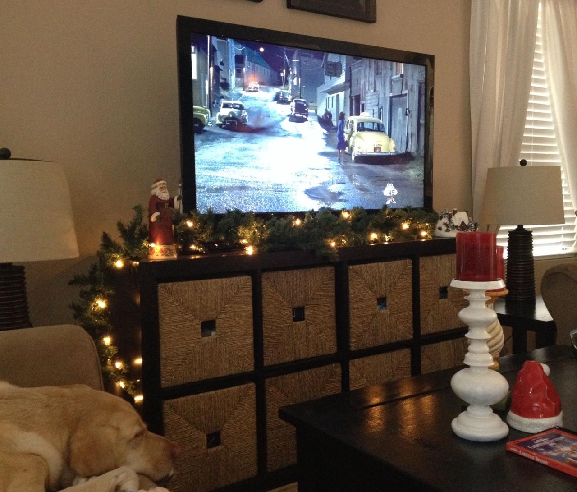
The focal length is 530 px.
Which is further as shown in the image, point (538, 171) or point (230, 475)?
point (538, 171)

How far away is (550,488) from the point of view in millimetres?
922

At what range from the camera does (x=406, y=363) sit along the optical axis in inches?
92.3

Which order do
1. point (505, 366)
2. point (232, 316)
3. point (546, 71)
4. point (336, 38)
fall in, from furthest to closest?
point (546, 71)
point (336, 38)
point (232, 316)
point (505, 366)

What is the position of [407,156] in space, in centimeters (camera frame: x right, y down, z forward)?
(60, -45, 268)

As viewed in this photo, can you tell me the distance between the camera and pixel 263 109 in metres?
2.24

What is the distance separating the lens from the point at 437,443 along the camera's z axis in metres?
1.10

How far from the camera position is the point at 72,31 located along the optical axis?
2.12m

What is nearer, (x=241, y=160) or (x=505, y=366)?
(x=505, y=366)

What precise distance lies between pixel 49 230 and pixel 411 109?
1.83 metres

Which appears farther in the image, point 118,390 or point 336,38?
point 336,38

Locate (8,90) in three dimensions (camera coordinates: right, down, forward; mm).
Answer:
(-1057, -586, 2018)

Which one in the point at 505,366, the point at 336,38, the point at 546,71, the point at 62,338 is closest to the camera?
the point at 62,338

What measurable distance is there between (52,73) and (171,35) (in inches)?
20.7

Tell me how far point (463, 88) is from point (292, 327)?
6.63ft

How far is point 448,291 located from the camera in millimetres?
2479

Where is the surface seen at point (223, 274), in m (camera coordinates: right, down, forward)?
(-0.23, 0.10, 1.92)

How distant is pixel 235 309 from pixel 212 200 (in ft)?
1.55

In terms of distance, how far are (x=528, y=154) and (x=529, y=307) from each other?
1324 mm

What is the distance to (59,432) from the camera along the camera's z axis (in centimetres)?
91

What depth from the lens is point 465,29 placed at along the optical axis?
322cm

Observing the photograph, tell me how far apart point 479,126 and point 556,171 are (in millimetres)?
637

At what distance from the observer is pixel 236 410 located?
1.90m
